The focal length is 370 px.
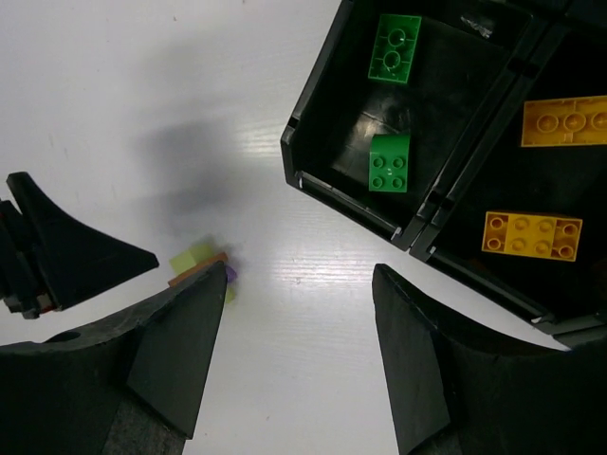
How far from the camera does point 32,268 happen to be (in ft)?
0.829

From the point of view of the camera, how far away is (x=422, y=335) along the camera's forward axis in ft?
0.273

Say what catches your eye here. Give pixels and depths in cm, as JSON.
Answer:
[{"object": "black tray", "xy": [441, 104], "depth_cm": 29.7}]

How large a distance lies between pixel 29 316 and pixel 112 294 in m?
0.230

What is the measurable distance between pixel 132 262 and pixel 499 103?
0.286 metres

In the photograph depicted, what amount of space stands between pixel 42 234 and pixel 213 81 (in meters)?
0.206

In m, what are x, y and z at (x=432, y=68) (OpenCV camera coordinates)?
(0.096, -0.124, 0.294)

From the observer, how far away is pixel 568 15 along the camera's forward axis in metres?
0.190

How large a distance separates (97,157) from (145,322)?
426 millimetres

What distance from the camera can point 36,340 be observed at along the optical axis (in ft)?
1.825

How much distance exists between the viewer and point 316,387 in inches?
15.36

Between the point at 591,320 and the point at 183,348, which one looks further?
the point at 591,320

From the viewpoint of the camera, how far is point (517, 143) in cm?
27.9

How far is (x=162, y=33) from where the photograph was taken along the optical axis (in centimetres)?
37.4

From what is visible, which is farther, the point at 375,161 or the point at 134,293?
the point at 134,293

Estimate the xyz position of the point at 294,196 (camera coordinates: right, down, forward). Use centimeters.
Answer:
(-1.6, -2.8, 35.7)

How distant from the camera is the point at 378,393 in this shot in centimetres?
36.5

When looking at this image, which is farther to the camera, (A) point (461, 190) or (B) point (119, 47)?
(B) point (119, 47)
